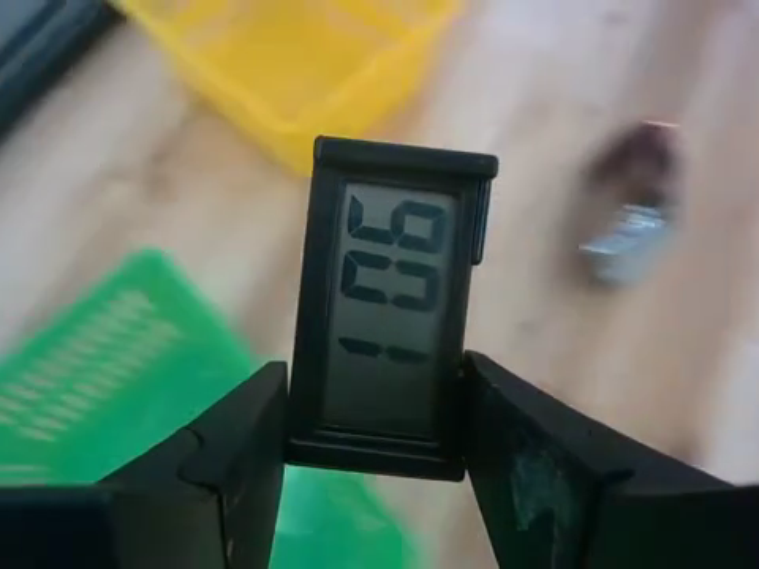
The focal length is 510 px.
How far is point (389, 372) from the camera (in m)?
0.095
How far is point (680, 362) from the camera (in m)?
0.218
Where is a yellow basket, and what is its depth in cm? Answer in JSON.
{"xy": [305, 65], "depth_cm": 31.3}
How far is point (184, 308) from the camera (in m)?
0.220
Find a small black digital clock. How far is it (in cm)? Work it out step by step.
Pixel: (397, 204)
Opposite edges: (371, 470), (407, 148)
Size in the image = √((407 − 371)² + (470 − 148)²) = 324 px
Real size ≈ 5.9 cm
Depth = focal length × real size ÷ size in the image = 510 × 5.9 ÷ 324 = 9.3 cm
